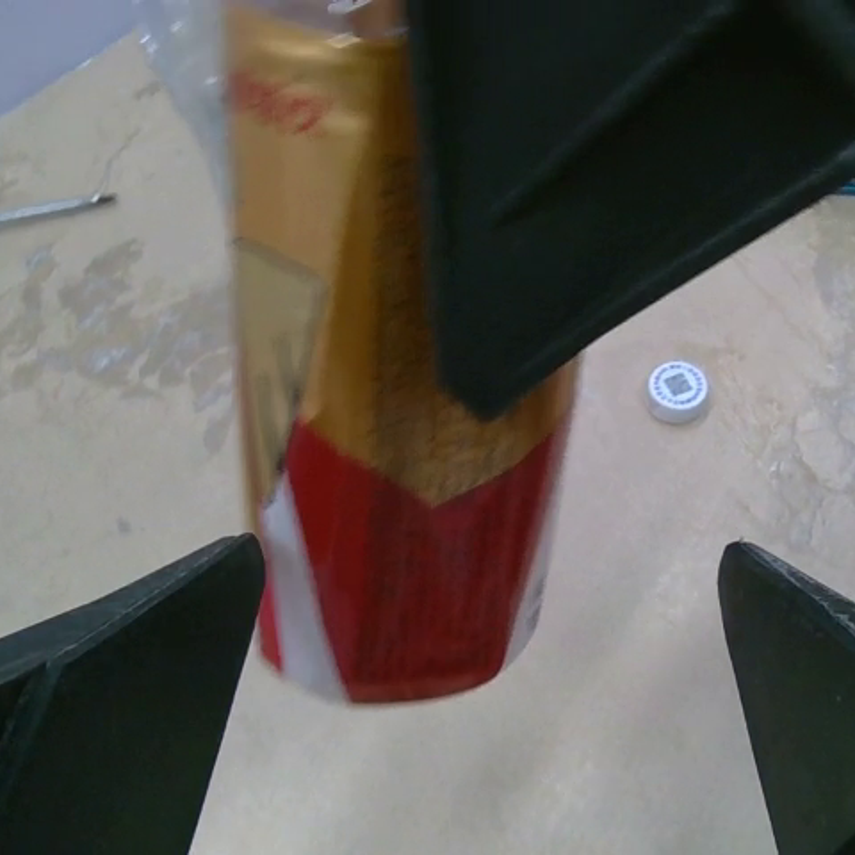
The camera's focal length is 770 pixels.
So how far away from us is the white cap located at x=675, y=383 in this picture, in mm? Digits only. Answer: 386
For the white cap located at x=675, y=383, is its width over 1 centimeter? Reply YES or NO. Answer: YES.
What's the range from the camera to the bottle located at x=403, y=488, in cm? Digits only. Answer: 13.7
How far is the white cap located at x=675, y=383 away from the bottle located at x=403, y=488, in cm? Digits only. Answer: 27.0
